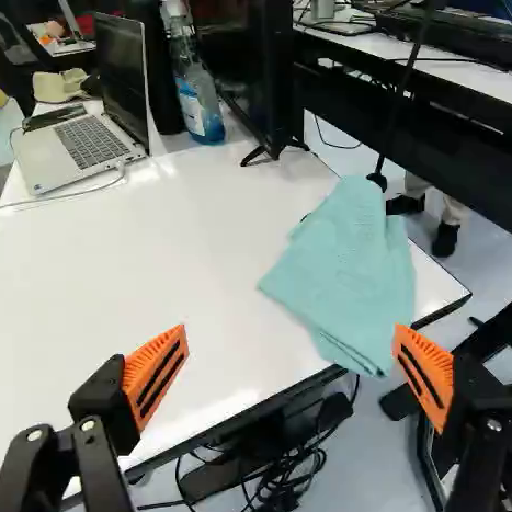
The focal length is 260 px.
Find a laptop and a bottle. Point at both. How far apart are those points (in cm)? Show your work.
Laptop: at (82, 147), depth ≈ 56.4 cm
Bottle: at (200, 103), depth ≈ 52.8 cm
Gap in the image plane ≈ 27.8 cm
Depth gap = 56.4 - 52.8 = 3.6 cm
Distance = √(gap in the image plane² + depth gap²) = √(27.8² + 3.6²) = 28.0 cm
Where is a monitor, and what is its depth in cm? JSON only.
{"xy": [118, 35], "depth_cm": 50.6}
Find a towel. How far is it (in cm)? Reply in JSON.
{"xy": [343, 276], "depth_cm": 32.8}
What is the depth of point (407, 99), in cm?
45.2
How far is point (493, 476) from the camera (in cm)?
8.5
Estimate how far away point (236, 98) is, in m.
0.540
